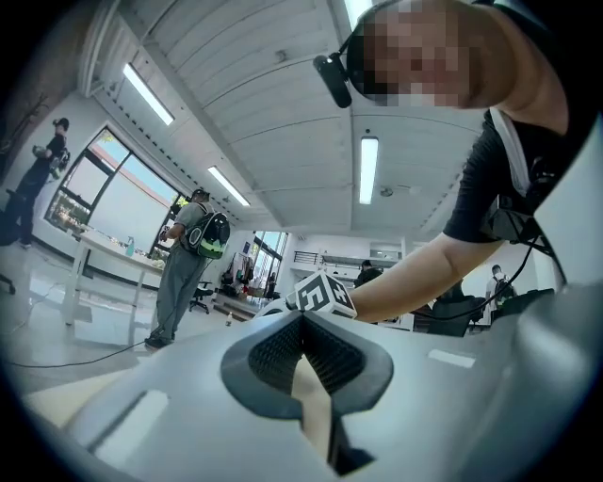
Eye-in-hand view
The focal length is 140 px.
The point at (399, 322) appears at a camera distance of 2.50 meters.
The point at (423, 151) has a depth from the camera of 1.43 meters.
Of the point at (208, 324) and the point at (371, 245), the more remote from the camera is the point at (371, 245).
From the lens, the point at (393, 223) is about 3.19 meters away.
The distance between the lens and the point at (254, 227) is 4.57 meters.
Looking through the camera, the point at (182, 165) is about 2.56 meters away.
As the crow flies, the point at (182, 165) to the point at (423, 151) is 4.72 meters.
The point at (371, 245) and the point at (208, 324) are 5.73 meters apart.
